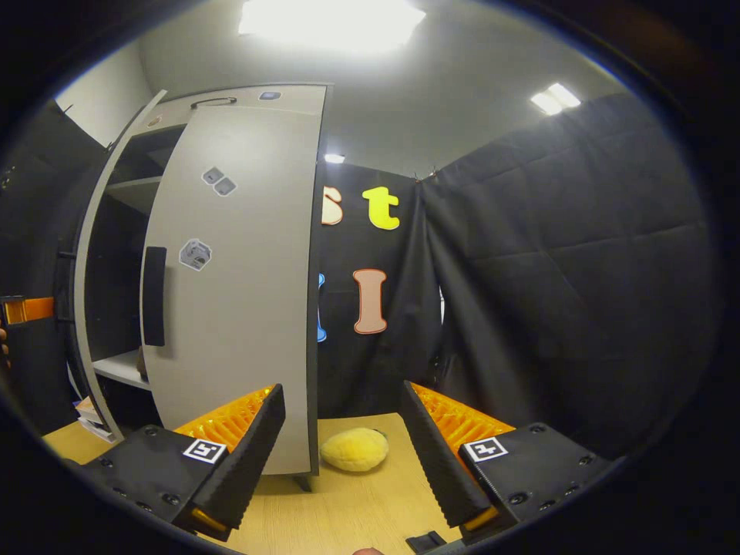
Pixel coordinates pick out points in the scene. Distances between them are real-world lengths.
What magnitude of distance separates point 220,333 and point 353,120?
1.523 meters

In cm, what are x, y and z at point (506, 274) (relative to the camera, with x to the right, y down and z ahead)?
(52.8, -1.8, 85.6)

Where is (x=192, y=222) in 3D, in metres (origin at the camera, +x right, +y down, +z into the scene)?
(-0.233, -0.086, 0.260)

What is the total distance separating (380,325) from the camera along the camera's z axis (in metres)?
1.211

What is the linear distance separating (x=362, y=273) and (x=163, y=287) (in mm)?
994

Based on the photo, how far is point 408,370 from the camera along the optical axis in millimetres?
1193

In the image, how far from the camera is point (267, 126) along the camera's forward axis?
31.7cm

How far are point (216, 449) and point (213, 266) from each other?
0.273 metres

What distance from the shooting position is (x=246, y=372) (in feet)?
0.893

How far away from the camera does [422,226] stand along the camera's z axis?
1357mm

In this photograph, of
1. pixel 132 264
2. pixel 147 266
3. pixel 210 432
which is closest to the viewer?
pixel 210 432

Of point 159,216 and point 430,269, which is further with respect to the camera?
point 430,269

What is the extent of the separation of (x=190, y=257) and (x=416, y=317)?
1.111 meters

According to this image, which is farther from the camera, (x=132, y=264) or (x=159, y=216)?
(x=132, y=264)

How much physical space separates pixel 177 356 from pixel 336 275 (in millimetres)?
928

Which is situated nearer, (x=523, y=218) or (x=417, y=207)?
(x=523, y=218)

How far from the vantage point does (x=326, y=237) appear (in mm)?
1153

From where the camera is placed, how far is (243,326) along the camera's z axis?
0.919ft

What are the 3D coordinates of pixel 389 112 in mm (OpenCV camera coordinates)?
(157, -1150, 1203)

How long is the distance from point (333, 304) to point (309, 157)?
0.866 metres

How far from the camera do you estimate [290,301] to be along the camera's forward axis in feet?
1.017

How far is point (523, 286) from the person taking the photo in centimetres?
77.8

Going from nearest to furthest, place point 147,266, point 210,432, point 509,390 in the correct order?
point 210,432 < point 147,266 < point 509,390
